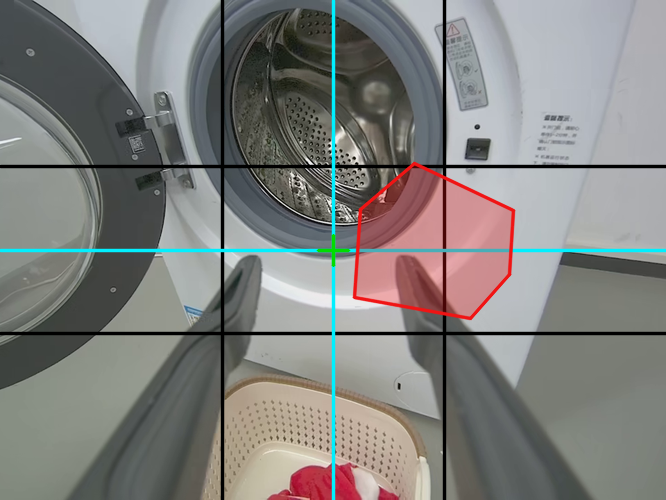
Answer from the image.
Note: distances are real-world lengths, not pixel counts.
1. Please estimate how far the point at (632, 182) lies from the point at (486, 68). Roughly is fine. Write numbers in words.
seven hundred fifty-three millimetres
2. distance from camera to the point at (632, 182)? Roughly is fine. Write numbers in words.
eight hundred eleven millimetres
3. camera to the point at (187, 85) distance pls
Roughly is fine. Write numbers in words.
four hundred fifty millimetres
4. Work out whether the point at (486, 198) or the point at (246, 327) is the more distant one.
the point at (486, 198)
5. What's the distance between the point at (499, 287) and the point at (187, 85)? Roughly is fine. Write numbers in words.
four hundred seventy-six millimetres
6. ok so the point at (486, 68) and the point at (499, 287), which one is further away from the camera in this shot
the point at (499, 287)
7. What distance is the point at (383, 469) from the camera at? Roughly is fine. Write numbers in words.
five hundred one millimetres
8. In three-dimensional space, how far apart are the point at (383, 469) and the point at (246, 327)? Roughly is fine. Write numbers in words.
five hundred seventeen millimetres
